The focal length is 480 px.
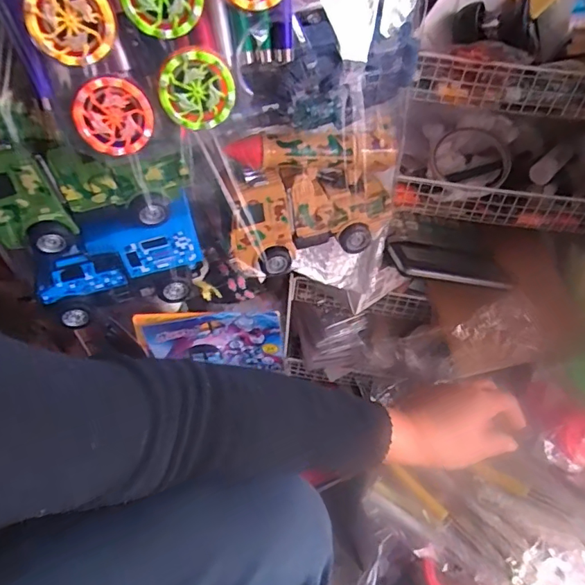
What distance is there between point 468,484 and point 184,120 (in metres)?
0.454

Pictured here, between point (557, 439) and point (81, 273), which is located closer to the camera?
point (81, 273)

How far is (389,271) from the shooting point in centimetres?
54.8

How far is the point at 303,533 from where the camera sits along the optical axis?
39.2cm

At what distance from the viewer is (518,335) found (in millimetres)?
507

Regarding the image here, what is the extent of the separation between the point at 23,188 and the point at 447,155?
0.425 meters

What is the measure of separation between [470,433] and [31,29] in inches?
16.81

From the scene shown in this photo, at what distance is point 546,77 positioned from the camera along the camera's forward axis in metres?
0.433

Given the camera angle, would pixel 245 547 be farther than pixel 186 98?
Yes

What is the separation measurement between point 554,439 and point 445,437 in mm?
139

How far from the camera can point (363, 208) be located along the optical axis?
41.9 centimetres

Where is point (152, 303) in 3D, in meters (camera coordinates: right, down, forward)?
(-0.141, 0.011, 0.481)

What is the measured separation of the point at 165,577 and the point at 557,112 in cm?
53.5

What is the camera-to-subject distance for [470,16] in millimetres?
402

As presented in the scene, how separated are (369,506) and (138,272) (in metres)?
0.362

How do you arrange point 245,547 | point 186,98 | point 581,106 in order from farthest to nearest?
point 581,106, point 245,547, point 186,98

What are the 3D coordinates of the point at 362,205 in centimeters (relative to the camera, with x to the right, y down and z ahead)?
(6.1, -7.6, 41.7)

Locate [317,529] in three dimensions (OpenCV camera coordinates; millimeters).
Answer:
(21, 203, 411)

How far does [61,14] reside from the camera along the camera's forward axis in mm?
243

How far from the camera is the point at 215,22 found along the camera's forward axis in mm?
288

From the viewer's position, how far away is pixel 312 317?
2.168 ft

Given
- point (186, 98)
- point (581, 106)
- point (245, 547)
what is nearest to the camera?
point (186, 98)

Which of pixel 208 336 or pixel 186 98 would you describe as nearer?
pixel 186 98
